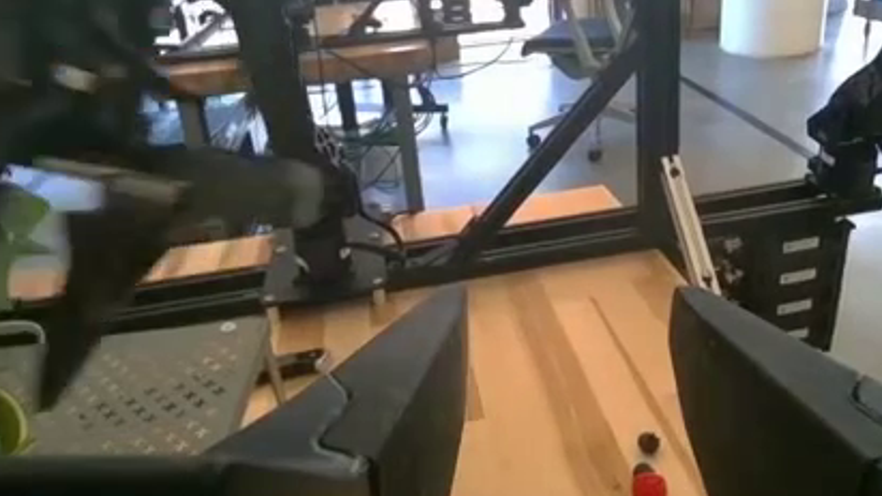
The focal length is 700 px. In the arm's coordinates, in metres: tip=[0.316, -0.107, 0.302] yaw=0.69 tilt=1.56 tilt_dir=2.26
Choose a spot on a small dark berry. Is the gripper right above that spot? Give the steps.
Small dark berry: pixel (644, 443)
Where the gripper would land: below the picture
Error right in the picture ≈ 0.058 m
Error up in the picture ≈ 0.310 m
Picture right, in the arm's axes = (cos(yaw), sin(yaw)) = (cos(0.69), sin(0.69)) = (0.771, 0.637)
Picture up, in the arm's axes = (-sin(yaw), cos(yaw)) = (-0.637, 0.771)
Move = error right × picture right + error up × picture up = 0.058 × (0.771, 0.637) + 0.310 × (-0.637, 0.771) = (-0.153, 0.276) m
Target = tip + move = (0.316, -0.107) + (-0.153, 0.276) = (0.163, 0.169) m
Distance to move = √((-0.153)² + 0.276²) = 0.316 m
Lined up (within 0.02 m)? 0.316 ≥ 0.02, so no
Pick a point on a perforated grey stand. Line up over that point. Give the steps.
Perforated grey stand: pixel (179, 372)
Where the gripper would land: below the picture
Error right in the picture ≈ -0.222 m
Error up in the picture ≈ 0.243 m
Picture right, in the arm's axes = (cos(yaw), sin(yaw)) = (cos(0.69), sin(0.69)) = (0.771, 0.637)
Picture up, in the arm's axes = (-sin(yaw), cos(yaw)) = (-0.637, 0.771)
Move = error right × picture right + error up × picture up = -0.222 × (0.771, 0.637) + 0.243 × (-0.637, 0.771) = (-0.326, 0.046) m
Target = tip + move = (0.316, -0.107) + (-0.326, 0.046) = (-0.010, -0.061) m
Distance to move = √((-0.326)² + 0.046²) = 0.329 m
Already lined up (within 0.02 m)? 0.329 ≥ 0.02, so no
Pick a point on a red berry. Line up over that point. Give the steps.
Red berry: pixel (653, 490)
Where the gripper would land: below the picture
Error right in the picture ≈ 0.055 m
Error up in the picture ≈ 0.259 m
Picture right, in the arm's axes = (cos(yaw), sin(yaw)) = (cos(0.69), sin(0.69)) = (0.771, 0.637)
Picture up, in the arm's axes = (-sin(yaw), cos(yaw)) = (-0.637, 0.771)
Move = error right × picture right + error up × picture up = 0.055 × (0.771, 0.637) + 0.259 × (-0.637, 0.771) = (-0.123, 0.235) m
Target = tip + move = (0.316, -0.107) + (-0.123, 0.235) = (0.193, 0.128) m
Distance to move = √((-0.123)² + 0.235²) = 0.265 m
Already lined up (within 0.02 m)? 0.265 ≥ 0.02, so no
